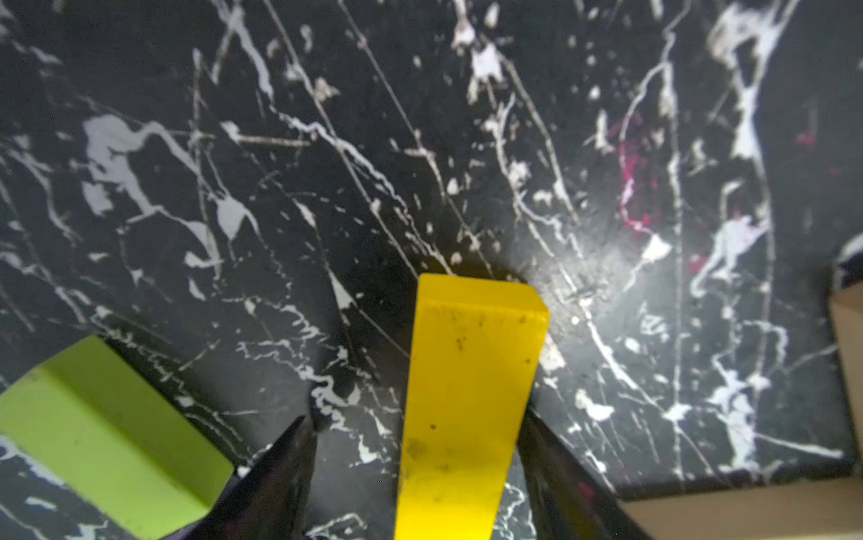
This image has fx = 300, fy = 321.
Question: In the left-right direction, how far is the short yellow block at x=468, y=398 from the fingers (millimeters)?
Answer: My estimate is 11 millimetres right.

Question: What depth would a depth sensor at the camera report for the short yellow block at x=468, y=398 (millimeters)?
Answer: About 74 millimetres from the camera.

